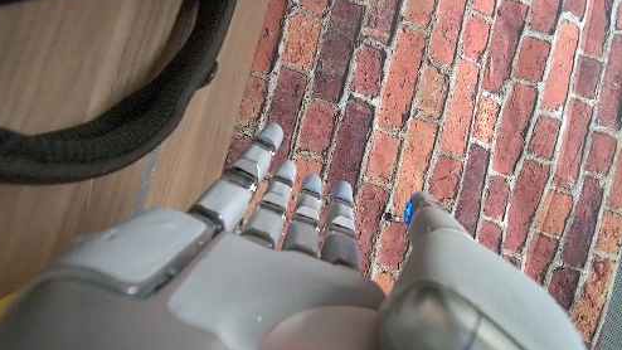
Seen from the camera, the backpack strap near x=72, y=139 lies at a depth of 15 centimeters.
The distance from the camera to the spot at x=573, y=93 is 59 centimeters.
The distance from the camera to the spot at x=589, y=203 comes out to 58 centimeters.
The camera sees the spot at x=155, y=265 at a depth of 6 centimeters.
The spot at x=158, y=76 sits 21 centimeters from the camera.
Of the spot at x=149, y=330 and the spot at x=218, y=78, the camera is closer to the spot at x=149, y=330.
